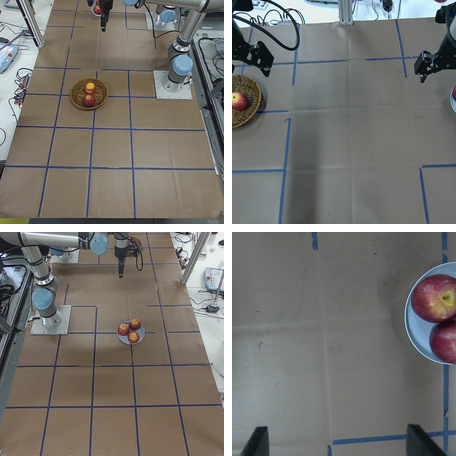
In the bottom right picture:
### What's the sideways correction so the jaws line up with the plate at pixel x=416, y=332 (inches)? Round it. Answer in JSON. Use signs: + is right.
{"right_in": 6}

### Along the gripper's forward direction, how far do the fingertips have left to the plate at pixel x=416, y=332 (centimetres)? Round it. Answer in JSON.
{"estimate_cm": 27}

